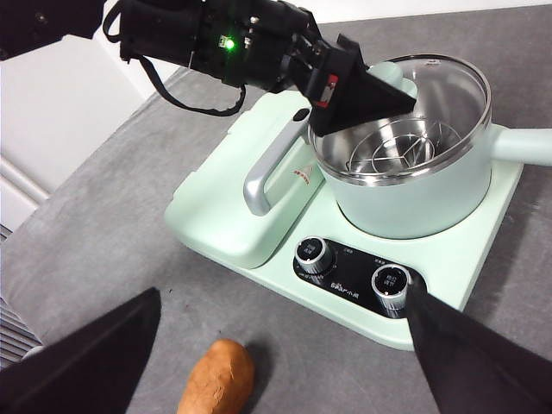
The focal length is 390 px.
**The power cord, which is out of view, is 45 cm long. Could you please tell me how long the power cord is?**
45 cm

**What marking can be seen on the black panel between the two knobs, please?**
Small white lettering

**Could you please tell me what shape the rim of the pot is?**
The rim of the pot is round.

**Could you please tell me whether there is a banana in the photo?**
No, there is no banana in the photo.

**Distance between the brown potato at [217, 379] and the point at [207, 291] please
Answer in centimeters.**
15.1 cm

